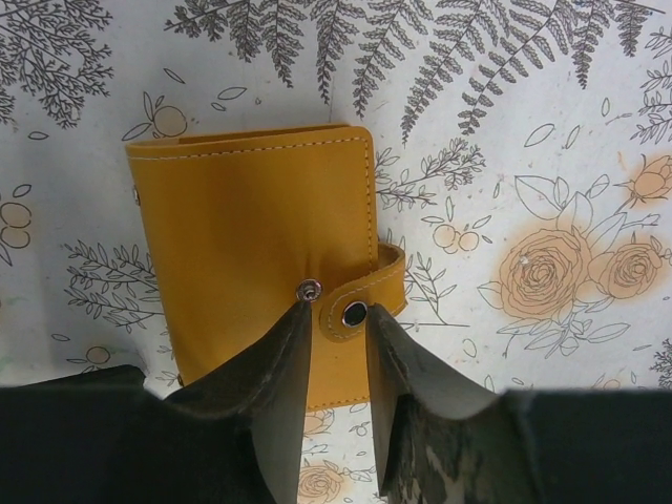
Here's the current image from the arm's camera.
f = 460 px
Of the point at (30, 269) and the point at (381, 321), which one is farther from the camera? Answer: The point at (30, 269) is more distant.
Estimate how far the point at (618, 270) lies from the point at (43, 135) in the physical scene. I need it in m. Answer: Looks like 0.222 m.
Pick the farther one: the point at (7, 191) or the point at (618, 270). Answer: The point at (618, 270) is further.
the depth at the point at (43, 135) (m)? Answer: 0.143 m from the camera.
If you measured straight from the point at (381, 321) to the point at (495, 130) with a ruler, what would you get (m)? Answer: Approximately 0.085 m.
